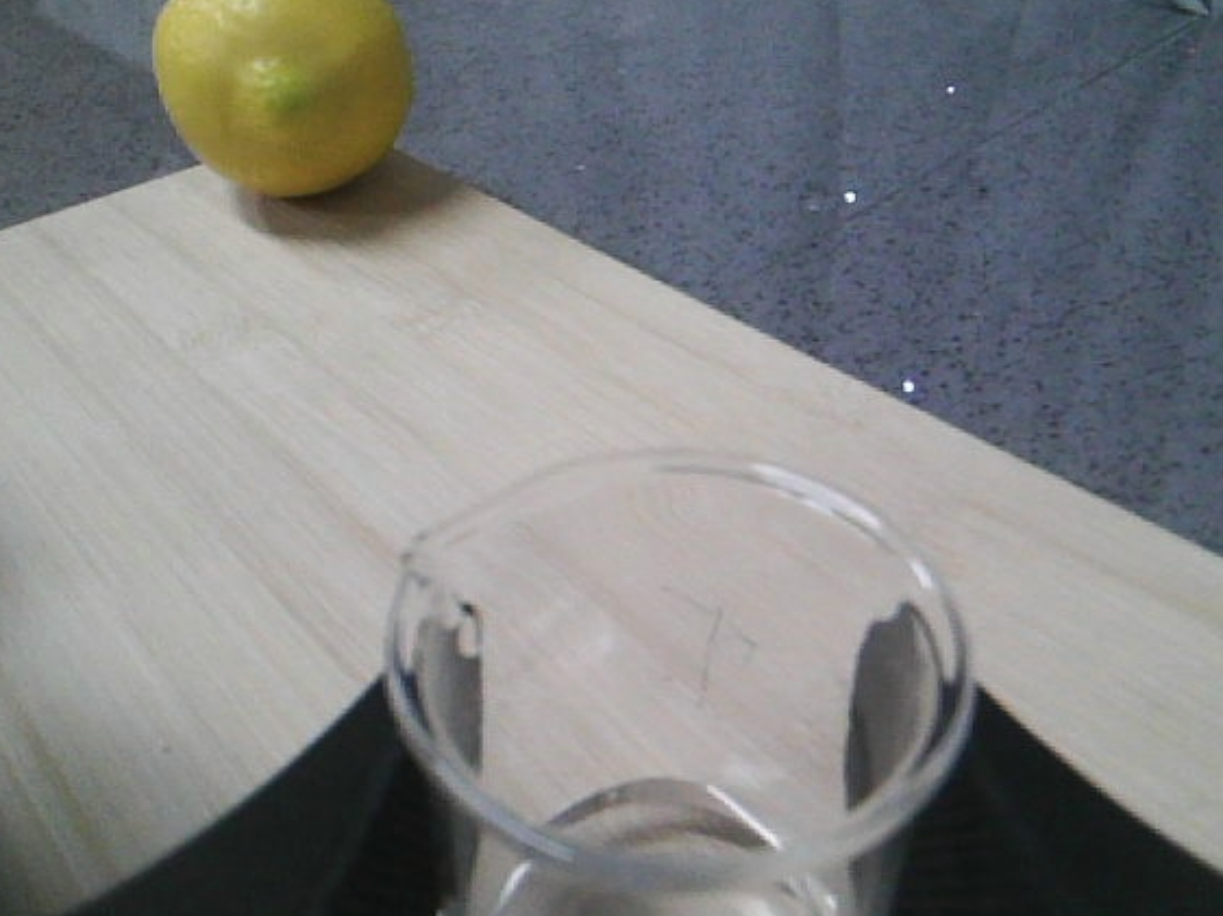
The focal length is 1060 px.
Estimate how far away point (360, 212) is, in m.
0.295
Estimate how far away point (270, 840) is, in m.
0.074
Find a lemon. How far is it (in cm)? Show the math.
Location: (283, 62)
Opposite edges: (175, 122), (395, 12)
Apparent size = sqrt((395 - 175)^2 + (122 - 12)^2) = 246 px
True size: about 6.2 cm
Distance = focal length * true size / apparent size = 1060 * 6.2 / 246 = 26.7 cm
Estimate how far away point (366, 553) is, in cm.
19.2
